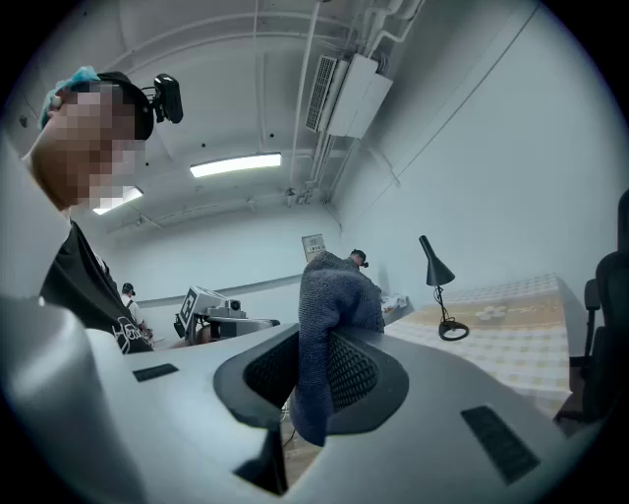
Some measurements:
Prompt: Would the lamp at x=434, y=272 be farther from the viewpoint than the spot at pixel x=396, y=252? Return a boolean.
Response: False

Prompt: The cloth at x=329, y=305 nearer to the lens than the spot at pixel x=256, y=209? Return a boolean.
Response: True

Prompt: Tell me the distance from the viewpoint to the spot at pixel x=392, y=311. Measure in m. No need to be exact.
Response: Around 1.61 metres.

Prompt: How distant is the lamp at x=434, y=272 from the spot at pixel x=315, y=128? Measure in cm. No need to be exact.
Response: 178 centimetres

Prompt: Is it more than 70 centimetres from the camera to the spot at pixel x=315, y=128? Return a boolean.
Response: True

